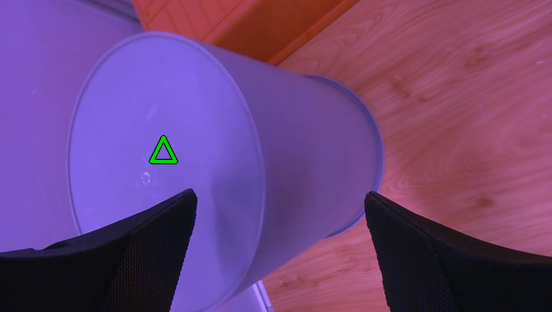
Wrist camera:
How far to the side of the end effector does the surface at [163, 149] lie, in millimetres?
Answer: left: 77
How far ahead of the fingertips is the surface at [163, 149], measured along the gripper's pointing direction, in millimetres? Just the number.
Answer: 39
